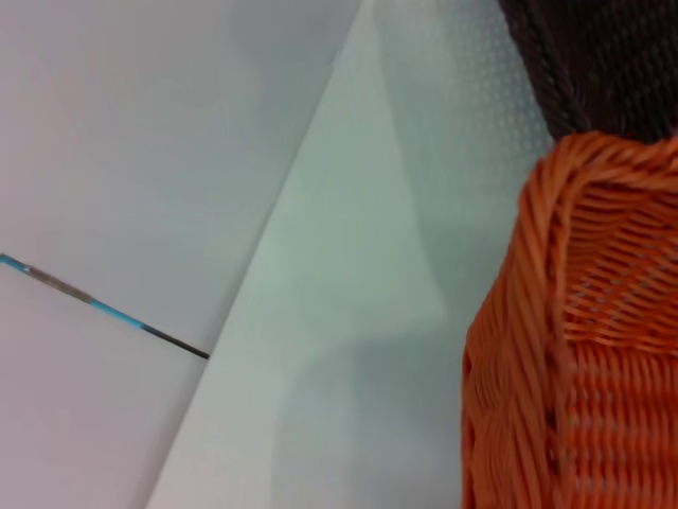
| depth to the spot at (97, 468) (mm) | 376 |
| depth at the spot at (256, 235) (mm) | 452 |
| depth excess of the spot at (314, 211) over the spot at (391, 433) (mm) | 84 |
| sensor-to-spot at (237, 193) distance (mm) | 433 |
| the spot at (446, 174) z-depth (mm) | 404 |
